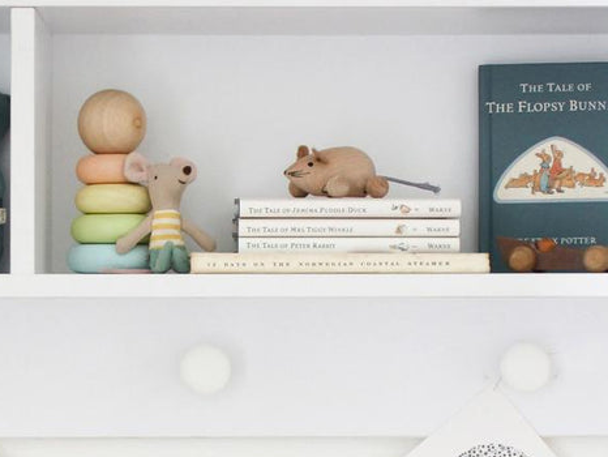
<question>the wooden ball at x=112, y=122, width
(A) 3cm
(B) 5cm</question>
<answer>(B) 5cm</answer>
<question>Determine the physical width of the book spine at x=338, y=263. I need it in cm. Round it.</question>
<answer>1cm</answer>
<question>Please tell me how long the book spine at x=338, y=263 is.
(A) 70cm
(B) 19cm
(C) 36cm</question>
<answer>(B) 19cm</answer>
